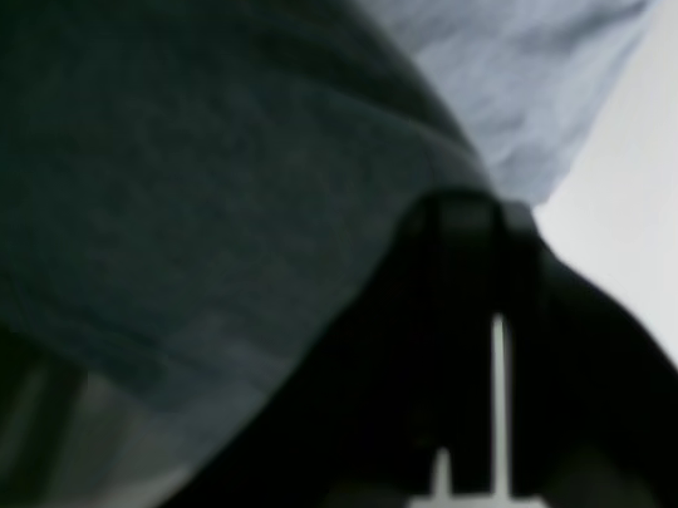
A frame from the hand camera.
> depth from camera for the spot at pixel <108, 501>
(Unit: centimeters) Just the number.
22.2
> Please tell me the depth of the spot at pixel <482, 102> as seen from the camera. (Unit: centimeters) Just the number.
30.8
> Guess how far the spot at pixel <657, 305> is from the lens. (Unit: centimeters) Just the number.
55.4
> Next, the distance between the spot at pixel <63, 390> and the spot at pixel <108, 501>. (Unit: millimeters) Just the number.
40
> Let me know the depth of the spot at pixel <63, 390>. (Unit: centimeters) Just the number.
20.7
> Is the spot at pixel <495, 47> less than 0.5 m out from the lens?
Yes
